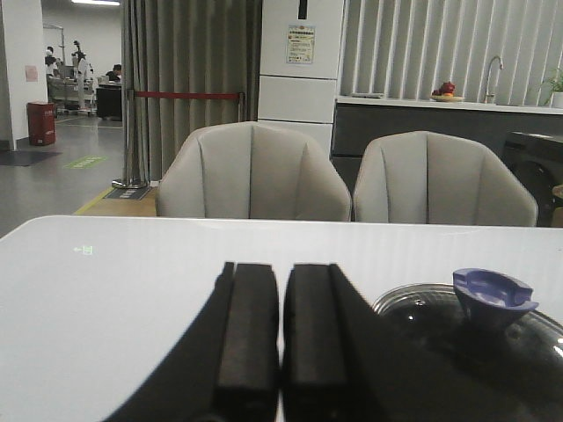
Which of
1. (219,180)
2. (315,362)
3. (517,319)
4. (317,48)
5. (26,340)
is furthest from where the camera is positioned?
(317,48)

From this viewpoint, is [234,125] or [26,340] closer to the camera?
[26,340]

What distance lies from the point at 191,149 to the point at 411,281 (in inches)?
27.00

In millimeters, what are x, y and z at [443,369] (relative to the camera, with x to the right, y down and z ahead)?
(26, 29, 70)

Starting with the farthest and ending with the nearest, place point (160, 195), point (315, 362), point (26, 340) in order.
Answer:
point (160, 195)
point (26, 340)
point (315, 362)

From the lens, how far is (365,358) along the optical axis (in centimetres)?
7.2

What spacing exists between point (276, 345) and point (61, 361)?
0.430 meters

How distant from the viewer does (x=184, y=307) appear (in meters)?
0.541

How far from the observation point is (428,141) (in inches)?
49.01

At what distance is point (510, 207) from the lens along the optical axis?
113.0 cm

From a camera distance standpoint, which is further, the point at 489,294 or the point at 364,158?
the point at 364,158

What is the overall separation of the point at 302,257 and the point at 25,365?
413 millimetres

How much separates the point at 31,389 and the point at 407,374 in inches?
16.99

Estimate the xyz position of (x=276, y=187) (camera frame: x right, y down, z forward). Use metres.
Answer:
(-0.015, -0.010, 1.167)

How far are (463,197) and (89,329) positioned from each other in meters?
1.017

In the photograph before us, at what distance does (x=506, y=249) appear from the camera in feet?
2.630

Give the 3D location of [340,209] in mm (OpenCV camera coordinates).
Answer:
(149, 46, 1093)

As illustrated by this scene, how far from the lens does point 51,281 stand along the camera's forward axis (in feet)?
1.929

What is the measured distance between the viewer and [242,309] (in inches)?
3.55

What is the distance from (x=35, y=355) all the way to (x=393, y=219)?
0.943 meters

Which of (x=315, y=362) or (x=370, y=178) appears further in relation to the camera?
(x=370, y=178)

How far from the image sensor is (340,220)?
1.093 meters

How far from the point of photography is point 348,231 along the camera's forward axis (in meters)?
0.849
